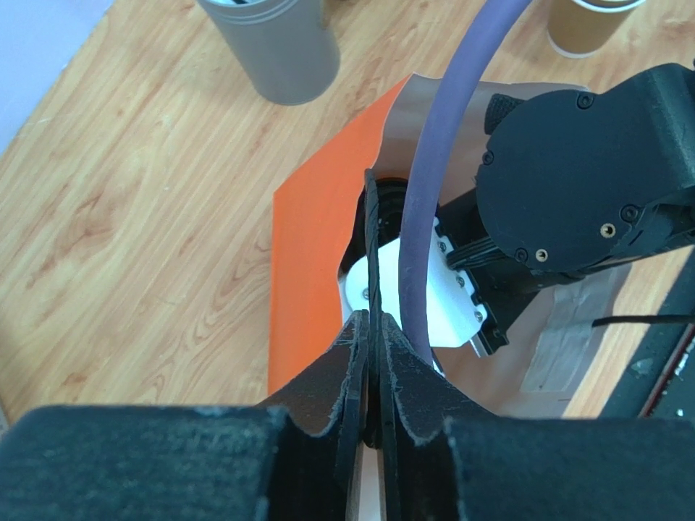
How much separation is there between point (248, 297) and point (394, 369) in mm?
418

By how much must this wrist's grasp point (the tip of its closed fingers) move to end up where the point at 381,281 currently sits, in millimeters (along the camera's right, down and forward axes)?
(7, -12, 51)

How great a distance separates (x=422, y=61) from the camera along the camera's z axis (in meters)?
0.51

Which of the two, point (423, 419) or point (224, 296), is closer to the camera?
point (423, 419)

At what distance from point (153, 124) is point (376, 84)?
25.8cm

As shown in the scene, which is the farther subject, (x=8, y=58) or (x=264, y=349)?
(x=8, y=58)

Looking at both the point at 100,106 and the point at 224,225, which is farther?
the point at 100,106

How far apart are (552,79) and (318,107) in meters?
0.25

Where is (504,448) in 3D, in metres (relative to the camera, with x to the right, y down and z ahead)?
(0.011, 0.013, 0.031)

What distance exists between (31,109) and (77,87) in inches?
2.39

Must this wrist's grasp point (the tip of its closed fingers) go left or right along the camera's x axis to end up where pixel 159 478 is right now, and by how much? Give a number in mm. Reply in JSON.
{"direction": "left", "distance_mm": 20}

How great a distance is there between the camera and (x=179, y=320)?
50.3cm

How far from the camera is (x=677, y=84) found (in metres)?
0.12

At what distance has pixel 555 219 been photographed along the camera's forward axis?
0.472 ft

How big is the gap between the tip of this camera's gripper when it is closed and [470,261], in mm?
102

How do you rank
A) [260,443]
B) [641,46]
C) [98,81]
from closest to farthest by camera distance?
1. [260,443]
2. [641,46]
3. [98,81]

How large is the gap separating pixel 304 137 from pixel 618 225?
0.43 m

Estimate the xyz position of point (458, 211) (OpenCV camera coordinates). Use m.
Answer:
(0.057, -0.025, 0.238)

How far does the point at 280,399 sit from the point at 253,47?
1.368 ft

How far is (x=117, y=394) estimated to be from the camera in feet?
1.64

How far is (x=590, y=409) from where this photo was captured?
1.399ft

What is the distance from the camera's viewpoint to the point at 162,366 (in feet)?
1.63

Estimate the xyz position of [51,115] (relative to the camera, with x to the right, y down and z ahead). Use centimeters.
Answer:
(-34.7, -17.1, 57.1)

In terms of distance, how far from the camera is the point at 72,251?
1.759 ft

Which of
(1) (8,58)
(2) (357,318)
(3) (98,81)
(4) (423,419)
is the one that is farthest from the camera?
(3) (98,81)

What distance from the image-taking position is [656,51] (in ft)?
1.55

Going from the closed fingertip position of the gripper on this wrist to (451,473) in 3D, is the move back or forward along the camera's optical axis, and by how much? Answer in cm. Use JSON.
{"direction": "back", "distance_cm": 11.7}
